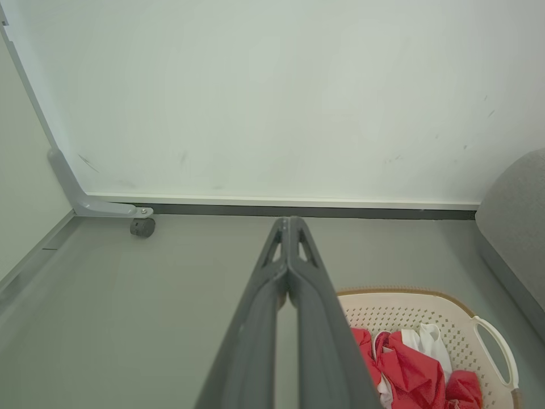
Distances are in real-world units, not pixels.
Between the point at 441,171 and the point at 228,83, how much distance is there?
60.3 cm

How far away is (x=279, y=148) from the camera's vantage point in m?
0.713

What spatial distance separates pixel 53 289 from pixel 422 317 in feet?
2.621

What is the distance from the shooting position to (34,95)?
61.1 centimetres

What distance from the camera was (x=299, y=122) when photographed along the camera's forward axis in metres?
0.673

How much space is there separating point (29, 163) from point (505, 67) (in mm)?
1080

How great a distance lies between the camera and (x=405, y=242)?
2.485 feet

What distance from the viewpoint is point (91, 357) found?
1.669ft

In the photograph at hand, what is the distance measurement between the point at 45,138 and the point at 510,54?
1.064m

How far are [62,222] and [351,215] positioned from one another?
791 mm

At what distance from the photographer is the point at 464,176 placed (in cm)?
74.4

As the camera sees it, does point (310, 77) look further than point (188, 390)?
Yes

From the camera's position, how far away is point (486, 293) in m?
0.622

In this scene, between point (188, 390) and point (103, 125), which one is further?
point (103, 125)

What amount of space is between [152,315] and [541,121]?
3.397ft

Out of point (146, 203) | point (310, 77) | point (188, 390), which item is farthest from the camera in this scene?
point (146, 203)

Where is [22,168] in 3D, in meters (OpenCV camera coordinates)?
(-0.539, -0.078, 0.601)

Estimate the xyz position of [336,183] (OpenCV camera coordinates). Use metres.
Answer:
(0.181, -0.060, 0.769)

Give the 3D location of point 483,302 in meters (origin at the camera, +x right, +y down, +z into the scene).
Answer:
(0.499, 0.231, 0.603)

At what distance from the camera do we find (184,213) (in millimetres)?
836

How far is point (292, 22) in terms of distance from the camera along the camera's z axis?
0.556m

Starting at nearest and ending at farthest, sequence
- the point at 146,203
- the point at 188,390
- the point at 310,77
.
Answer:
1. the point at 188,390
2. the point at 310,77
3. the point at 146,203
